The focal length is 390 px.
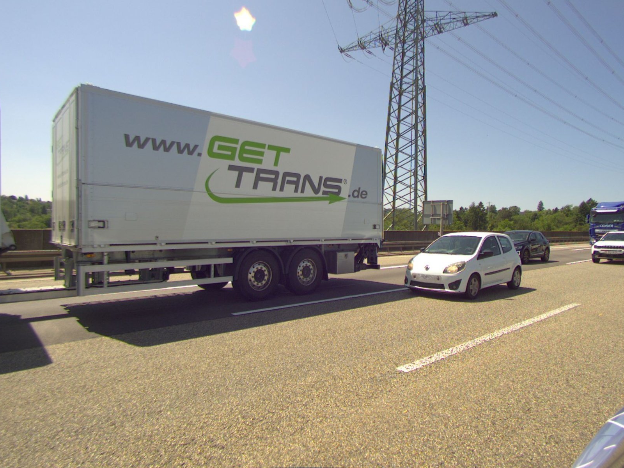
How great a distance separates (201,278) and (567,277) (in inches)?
448

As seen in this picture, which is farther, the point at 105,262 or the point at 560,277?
the point at 560,277

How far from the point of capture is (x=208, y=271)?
956cm

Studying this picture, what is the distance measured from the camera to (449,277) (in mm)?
8464

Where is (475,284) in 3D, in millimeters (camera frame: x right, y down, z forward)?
(3651, 1085, 8654)

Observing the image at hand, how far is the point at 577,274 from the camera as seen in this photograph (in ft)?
43.9

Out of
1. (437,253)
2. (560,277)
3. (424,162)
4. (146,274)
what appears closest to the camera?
(146,274)

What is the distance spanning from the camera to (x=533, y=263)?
1767 cm

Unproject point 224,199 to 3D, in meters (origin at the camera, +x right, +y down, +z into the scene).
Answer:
(-1.68, -0.63, 7.47)

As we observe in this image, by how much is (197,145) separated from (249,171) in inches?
46.8

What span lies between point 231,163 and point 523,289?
315 inches

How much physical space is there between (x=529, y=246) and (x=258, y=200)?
14984 millimetres

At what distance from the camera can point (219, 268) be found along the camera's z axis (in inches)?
325

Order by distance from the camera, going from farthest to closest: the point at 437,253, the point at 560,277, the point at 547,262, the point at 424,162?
the point at 424,162 → the point at 547,262 → the point at 560,277 → the point at 437,253

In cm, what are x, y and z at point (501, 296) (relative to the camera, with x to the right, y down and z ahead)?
(428, 137, 878)

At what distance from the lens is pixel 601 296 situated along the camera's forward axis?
29.1 ft

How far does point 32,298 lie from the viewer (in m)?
6.44

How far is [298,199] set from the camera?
8.71 meters

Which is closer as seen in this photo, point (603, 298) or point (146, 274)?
point (146, 274)

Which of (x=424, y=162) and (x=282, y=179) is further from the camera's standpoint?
(x=424, y=162)

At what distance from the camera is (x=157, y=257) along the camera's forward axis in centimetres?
711

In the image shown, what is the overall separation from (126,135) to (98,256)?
1.99m

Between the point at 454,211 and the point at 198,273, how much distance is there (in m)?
23.4
